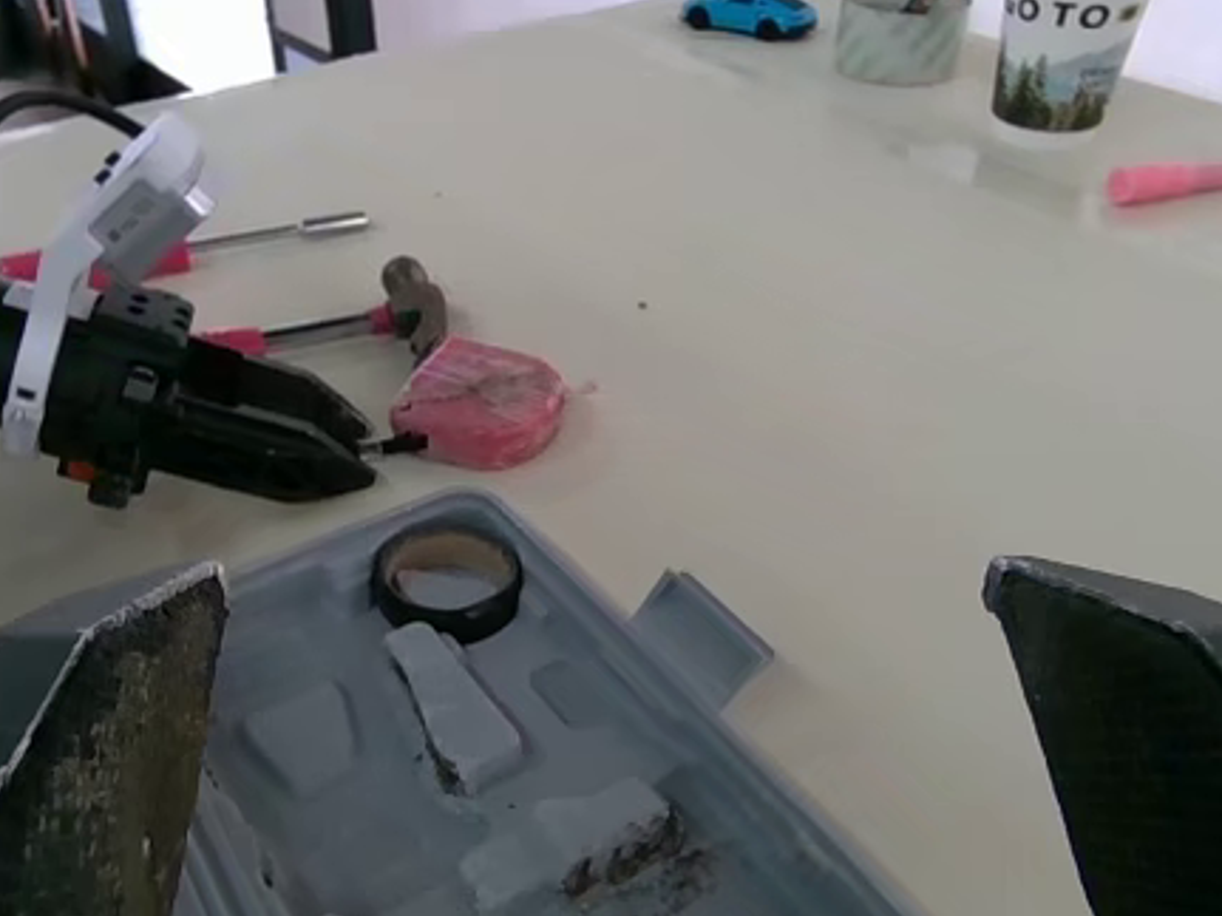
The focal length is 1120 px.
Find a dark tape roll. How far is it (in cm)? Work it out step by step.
Pixel: (440, 545)
Endpoints: (374, 560), (520, 598)
Apparent size = √((520 − 374)² + (598 − 560)²) = 151 px
Physical size ≈ 4.6 cm
Depth = focal length × physical size ÷ apparent size = 1120 × 4.6 ÷ 151 = 34.1 cm
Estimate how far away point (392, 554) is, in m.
0.331
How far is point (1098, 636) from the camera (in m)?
0.084
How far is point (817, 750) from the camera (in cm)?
28.2
